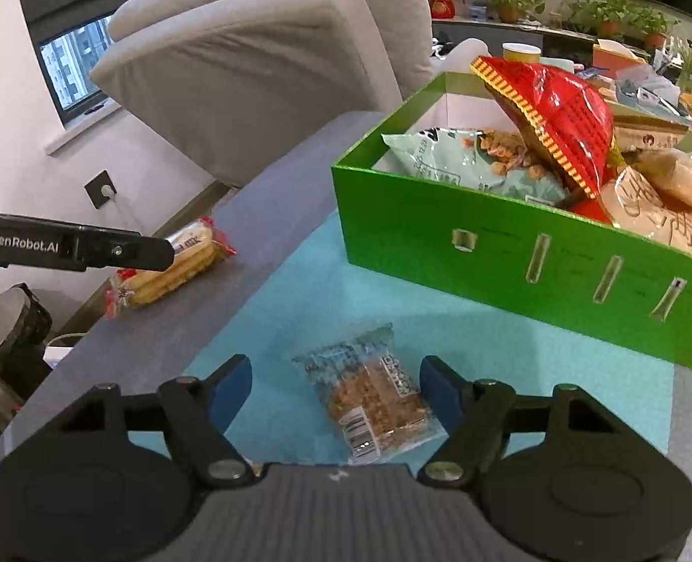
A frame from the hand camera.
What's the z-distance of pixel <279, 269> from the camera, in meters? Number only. 0.24
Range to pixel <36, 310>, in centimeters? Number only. 62
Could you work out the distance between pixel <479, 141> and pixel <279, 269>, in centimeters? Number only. 16
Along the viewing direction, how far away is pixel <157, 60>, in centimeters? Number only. 42
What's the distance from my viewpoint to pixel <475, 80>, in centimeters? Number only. 29
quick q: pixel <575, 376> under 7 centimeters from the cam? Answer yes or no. no
